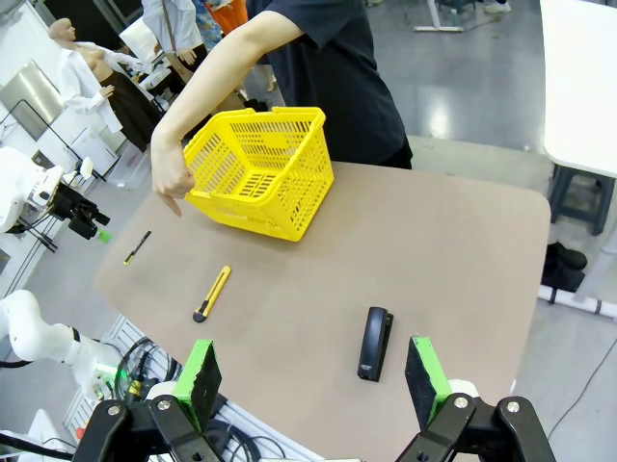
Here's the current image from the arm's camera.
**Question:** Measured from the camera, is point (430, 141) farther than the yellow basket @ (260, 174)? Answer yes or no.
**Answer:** yes

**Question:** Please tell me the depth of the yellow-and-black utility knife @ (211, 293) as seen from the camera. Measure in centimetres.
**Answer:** Somewhere near 76.4 centimetres.

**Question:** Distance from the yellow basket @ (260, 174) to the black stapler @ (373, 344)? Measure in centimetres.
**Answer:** My estimate is 58.1 centimetres.

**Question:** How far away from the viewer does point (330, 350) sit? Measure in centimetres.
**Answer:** It's roughly 59.4 centimetres from the lens.

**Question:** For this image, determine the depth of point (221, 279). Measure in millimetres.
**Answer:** 775 millimetres.

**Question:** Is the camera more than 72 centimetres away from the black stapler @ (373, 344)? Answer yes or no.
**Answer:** no

